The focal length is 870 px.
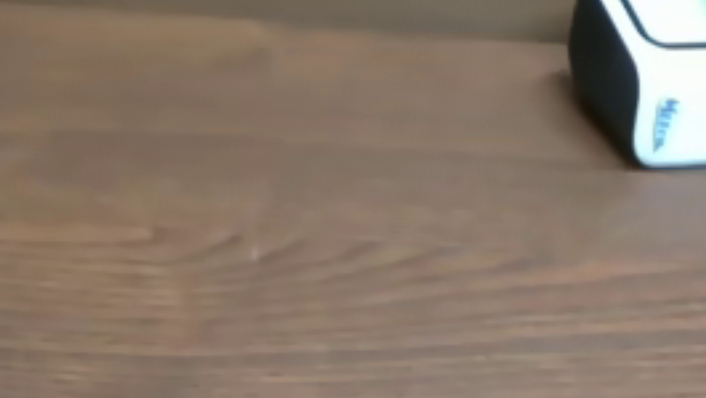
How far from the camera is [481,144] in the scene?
48.9 cm

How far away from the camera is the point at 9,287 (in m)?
0.361

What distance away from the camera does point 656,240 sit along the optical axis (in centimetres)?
42.4

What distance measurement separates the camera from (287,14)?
622 millimetres

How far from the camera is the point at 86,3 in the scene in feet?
2.034

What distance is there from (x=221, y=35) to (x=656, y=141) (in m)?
0.293

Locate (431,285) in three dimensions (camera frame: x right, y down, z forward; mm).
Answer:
(35, 38, 384)

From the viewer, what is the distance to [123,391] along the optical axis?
0.321 meters

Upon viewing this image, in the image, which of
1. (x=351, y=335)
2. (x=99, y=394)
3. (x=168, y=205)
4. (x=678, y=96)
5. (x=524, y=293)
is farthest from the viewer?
(x=678, y=96)

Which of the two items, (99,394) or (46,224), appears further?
(46,224)

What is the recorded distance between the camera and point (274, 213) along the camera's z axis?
42.0 centimetres

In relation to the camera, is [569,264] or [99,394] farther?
[569,264]

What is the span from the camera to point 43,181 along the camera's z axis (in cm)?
42.8

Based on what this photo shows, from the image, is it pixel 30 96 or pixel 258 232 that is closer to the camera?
pixel 258 232

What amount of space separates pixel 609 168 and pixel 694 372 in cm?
15.4

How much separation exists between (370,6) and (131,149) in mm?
233

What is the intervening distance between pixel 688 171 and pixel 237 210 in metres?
0.252

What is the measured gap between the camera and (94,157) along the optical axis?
1.475ft

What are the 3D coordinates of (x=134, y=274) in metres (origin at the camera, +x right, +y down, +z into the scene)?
(-0.094, 0.032, 0.375)

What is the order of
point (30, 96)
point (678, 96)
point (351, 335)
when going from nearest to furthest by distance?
1. point (351, 335)
2. point (678, 96)
3. point (30, 96)

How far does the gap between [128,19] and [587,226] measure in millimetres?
351

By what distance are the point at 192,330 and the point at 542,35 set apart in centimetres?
37.9

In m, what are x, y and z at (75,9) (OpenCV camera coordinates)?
(-0.196, -0.134, 0.606)
